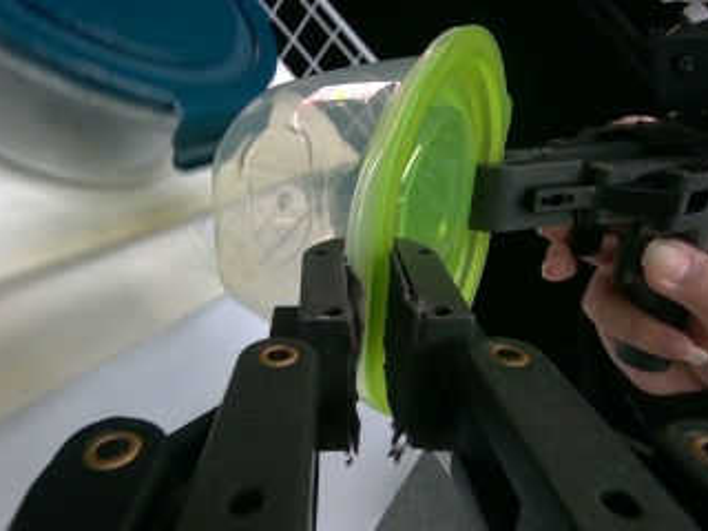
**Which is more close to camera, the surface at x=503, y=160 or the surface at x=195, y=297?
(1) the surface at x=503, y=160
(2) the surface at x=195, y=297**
(1)

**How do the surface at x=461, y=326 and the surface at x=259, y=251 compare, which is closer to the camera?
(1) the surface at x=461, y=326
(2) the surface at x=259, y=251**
(1)

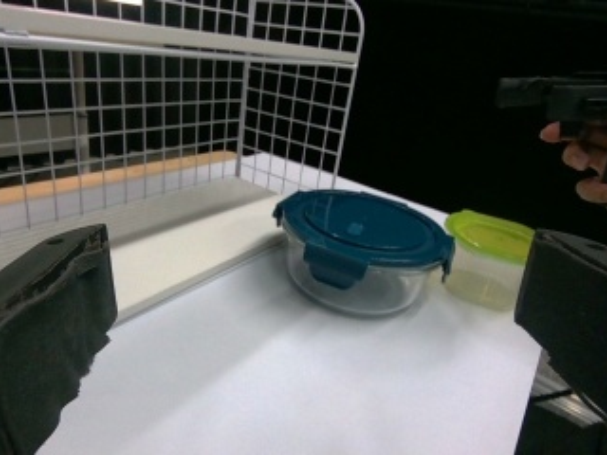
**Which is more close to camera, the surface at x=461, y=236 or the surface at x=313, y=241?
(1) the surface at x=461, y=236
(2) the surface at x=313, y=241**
(2)

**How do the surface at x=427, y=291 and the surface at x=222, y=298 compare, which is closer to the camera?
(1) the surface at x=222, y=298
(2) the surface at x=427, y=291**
(1)

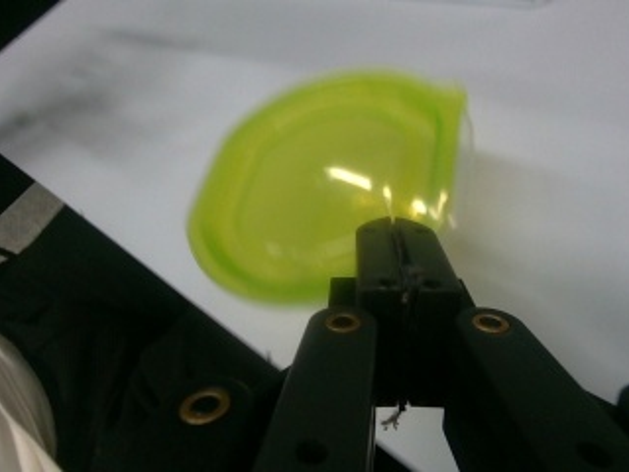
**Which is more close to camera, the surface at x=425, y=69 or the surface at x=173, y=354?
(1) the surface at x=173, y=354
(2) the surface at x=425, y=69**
(2)

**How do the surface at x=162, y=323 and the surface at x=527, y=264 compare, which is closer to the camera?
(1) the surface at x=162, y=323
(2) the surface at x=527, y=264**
(2)

